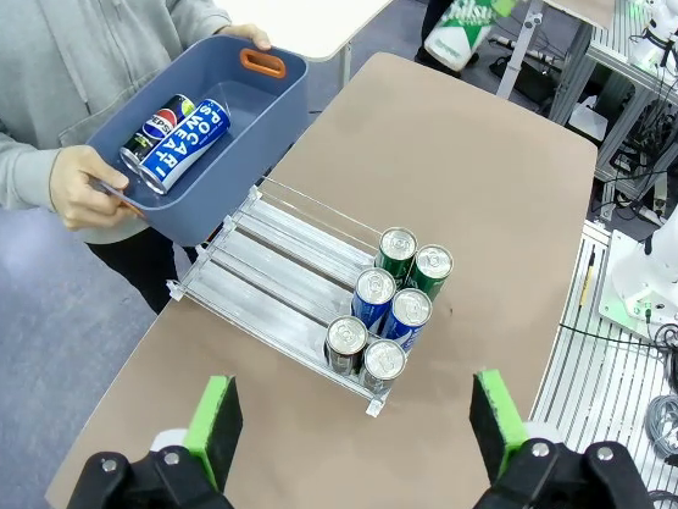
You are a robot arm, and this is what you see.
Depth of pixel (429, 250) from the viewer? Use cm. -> 59 cm
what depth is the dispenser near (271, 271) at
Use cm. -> 71 cm
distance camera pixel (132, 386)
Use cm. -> 62 cm
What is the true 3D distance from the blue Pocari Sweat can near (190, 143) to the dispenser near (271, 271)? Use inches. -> 10 in
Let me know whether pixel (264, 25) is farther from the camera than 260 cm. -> No
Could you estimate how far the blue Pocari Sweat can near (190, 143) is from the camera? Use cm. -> 54 cm
